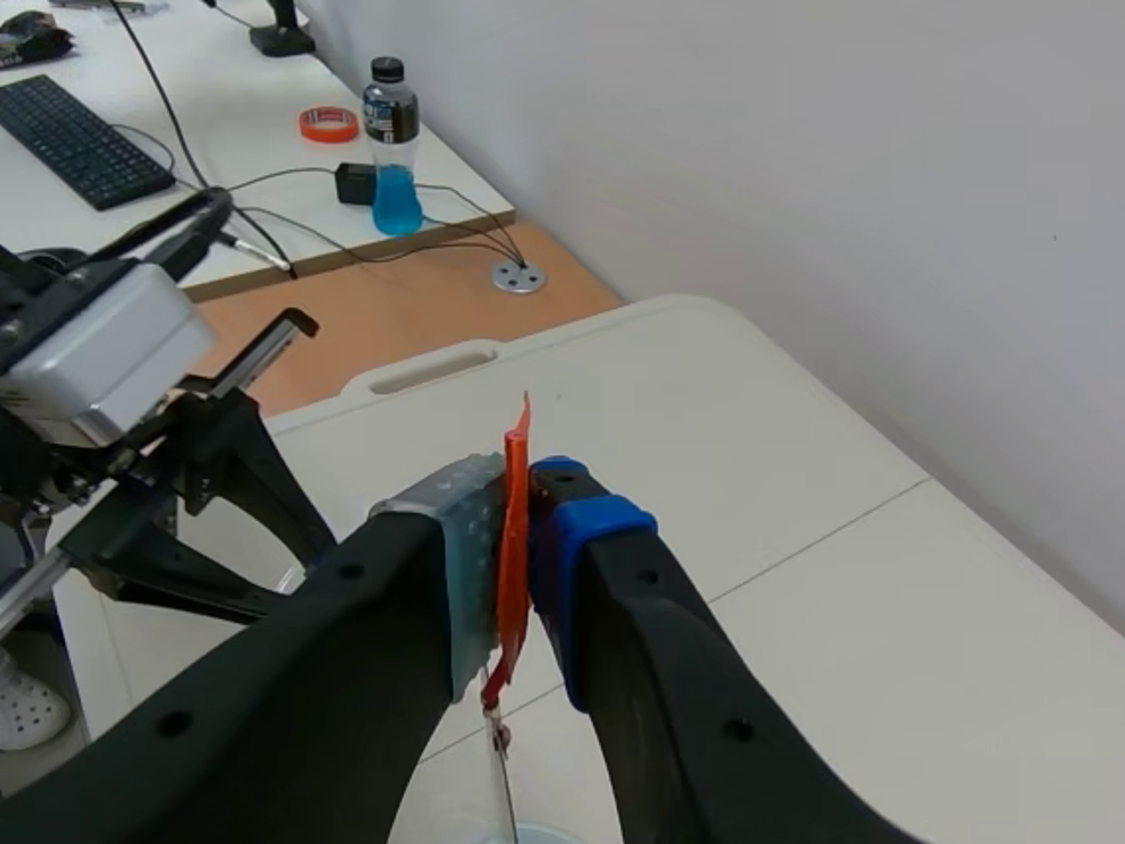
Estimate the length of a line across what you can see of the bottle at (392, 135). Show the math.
Real span: about 22.9 cm
Edge pixels: (386, 57), (401, 236)
Apparent span = sqrt((401 - 386)^2 + (236 - 57)^2) = 180 px
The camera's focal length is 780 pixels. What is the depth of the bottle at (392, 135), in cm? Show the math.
Depth = focal length * real span / apparent span = 780 * 22.9 / 180 = 99.2 cm
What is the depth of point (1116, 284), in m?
0.550
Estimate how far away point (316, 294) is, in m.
0.984
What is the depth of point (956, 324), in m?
0.667
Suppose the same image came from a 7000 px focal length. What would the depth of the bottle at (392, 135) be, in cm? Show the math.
Depth = focal length * real span / apparent span = 7000 * 22.9 / 180 = 890.6 cm
